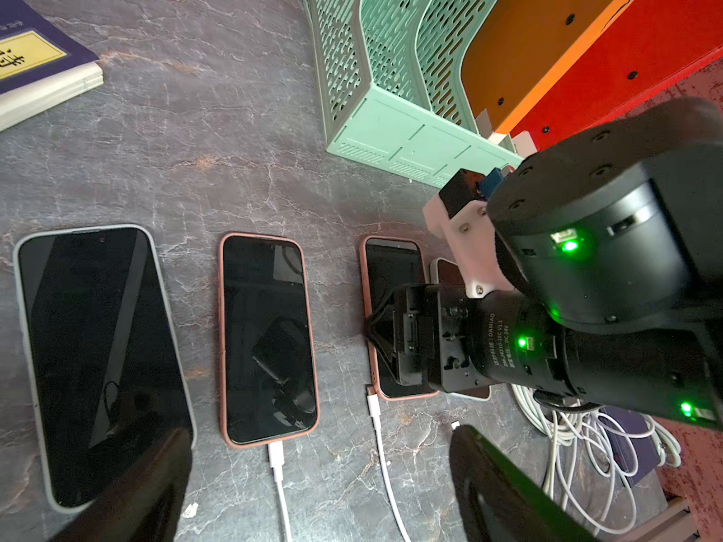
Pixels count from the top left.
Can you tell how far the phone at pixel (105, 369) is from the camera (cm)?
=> 18.2 centimeters from the camera.
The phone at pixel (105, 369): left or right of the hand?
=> From what I can see, left.
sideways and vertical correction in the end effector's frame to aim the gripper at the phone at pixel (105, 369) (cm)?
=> Go 12.9 centimeters left and 4.5 centimeters down.
